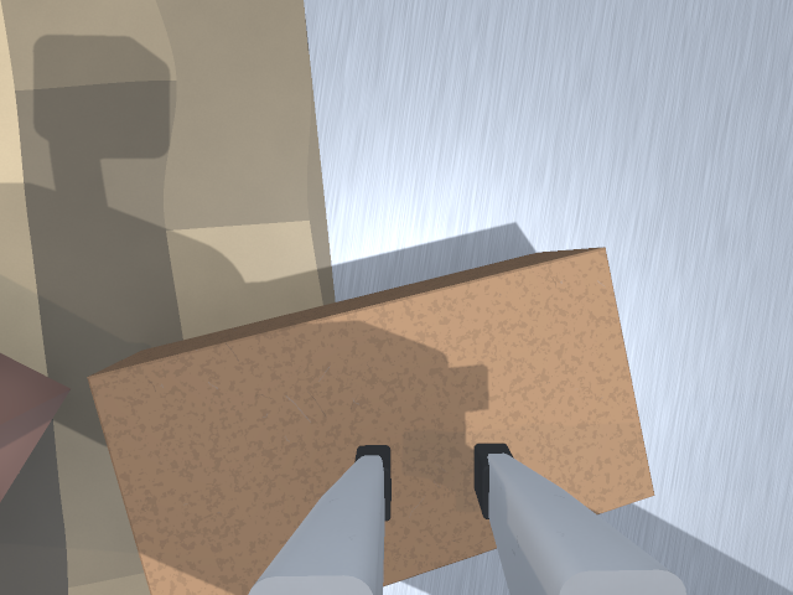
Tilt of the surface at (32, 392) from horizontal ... 90°
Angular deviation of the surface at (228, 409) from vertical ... 90°
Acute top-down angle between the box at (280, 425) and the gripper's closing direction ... 12°
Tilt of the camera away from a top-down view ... 10°
